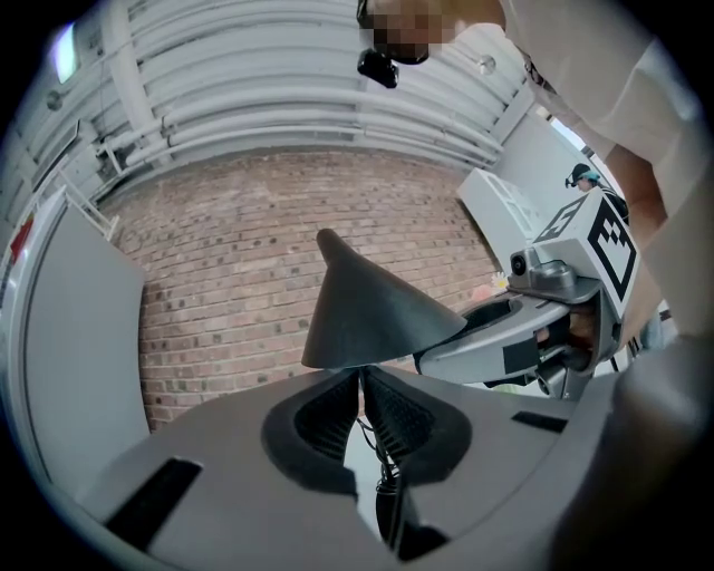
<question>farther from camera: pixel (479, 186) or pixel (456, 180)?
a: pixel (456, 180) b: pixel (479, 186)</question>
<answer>a</answer>
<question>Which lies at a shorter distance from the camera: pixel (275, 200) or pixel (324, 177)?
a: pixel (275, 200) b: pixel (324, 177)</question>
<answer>a</answer>
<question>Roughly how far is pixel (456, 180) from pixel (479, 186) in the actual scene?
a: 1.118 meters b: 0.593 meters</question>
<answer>b</answer>
